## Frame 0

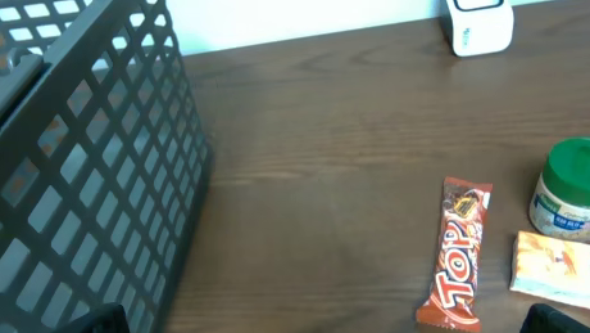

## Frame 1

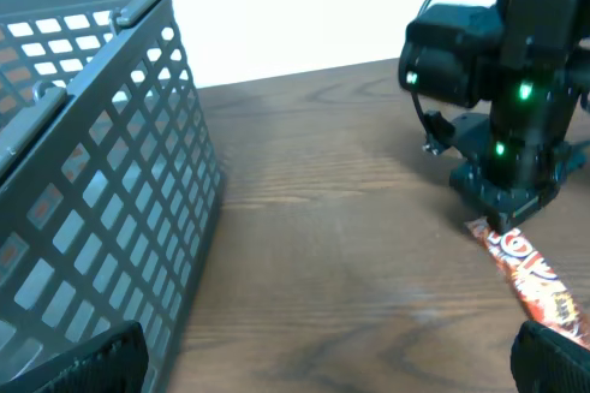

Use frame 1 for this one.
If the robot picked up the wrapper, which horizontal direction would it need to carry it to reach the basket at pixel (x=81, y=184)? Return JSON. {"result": "left"}
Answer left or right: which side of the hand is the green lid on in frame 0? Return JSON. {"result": "right"}
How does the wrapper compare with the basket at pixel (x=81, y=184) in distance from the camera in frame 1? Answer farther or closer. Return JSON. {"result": "farther"}
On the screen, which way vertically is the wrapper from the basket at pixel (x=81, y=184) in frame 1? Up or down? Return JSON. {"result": "down"}
